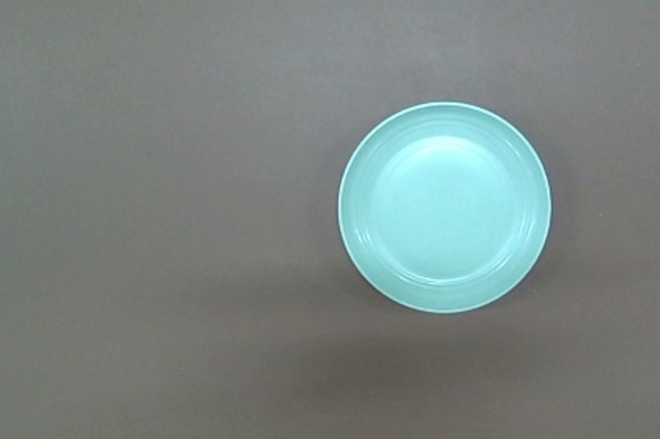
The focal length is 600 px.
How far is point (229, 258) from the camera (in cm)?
58.8
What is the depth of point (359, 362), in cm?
60.5
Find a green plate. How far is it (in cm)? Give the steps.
Position in the image: (446, 196)
Edge pixels: (339, 207), (550, 207)
Apparent span = 550 - 339 = 211 px
Real span ~ 19.7 cm
Distance from the camera = focal length * real span / apparent span = 600 * 19.7 / 211 = 56.0 cm
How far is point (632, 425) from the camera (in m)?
0.620
